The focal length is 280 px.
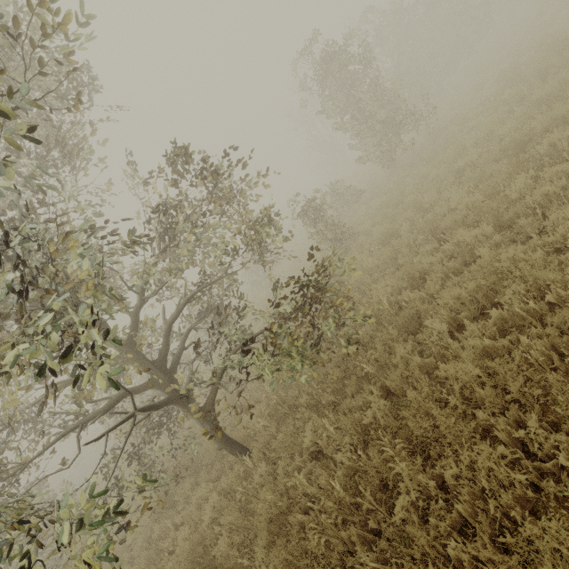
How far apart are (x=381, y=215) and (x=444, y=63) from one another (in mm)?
15643

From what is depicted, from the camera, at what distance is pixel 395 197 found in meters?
10.8

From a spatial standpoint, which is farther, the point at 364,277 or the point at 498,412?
the point at 364,277

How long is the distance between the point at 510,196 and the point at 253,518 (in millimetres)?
7606

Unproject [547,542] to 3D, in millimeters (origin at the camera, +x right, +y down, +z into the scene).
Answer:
(2134, 2098, 2311)

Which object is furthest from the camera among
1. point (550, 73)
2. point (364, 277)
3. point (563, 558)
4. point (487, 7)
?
point (487, 7)

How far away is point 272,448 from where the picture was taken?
580 centimetres

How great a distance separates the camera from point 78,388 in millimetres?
5078

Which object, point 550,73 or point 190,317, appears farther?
point 550,73

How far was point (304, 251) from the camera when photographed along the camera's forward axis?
18516mm

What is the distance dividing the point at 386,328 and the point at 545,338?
241cm

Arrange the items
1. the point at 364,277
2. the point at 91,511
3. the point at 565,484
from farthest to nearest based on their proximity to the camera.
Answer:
1. the point at 364,277
2. the point at 565,484
3. the point at 91,511

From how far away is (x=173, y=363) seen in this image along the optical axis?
20.5 feet

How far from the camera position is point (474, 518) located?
284cm

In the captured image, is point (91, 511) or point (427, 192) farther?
point (427, 192)

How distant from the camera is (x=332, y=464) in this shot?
487 centimetres

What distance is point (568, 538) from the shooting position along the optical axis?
2070 mm

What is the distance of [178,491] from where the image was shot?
23.9 ft

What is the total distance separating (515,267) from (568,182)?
6.80 ft

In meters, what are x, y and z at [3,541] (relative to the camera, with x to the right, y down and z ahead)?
(-2.05, 1.87, 2.07)

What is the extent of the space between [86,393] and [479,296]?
5804 millimetres

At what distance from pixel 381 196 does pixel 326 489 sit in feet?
38.6

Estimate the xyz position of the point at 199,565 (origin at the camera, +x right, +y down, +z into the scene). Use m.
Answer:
(-1.57, 5.20, 5.26)
